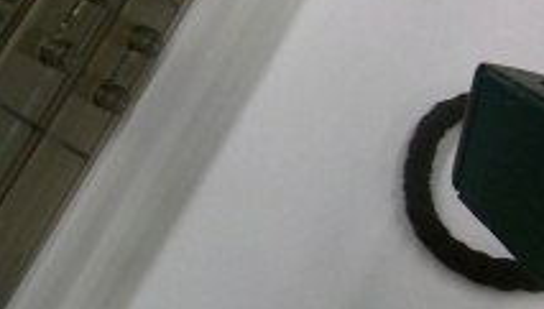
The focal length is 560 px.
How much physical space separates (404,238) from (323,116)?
48 millimetres

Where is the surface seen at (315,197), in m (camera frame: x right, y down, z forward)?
(0.013, 0.014, 0.187)

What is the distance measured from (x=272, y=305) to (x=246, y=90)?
76 mm

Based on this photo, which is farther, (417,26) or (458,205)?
(417,26)

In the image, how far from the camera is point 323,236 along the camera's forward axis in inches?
7.18

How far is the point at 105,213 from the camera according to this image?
20.3 centimetres

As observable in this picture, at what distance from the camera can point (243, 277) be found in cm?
18.3

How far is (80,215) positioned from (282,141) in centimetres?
8.1

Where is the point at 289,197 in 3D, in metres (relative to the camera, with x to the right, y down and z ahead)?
(0.005, 0.014, 0.189)

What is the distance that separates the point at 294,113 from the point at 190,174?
0.043 m

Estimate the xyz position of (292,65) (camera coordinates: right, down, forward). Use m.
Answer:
(0.007, -0.033, 0.205)

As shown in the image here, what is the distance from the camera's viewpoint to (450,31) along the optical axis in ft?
0.643

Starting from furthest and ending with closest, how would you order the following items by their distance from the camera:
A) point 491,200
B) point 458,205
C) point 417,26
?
point 417,26 > point 458,205 > point 491,200

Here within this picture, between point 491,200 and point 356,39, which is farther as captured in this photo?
point 356,39

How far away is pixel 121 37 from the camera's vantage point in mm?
196

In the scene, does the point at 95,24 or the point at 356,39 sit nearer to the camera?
the point at 95,24

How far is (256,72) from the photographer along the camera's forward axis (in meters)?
0.208

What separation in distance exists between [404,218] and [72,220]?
11.8 cm

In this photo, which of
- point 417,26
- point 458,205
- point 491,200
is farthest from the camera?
point 417,26

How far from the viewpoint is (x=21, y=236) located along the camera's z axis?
0.193m

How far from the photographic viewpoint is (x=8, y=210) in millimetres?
182

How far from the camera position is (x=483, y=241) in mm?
173
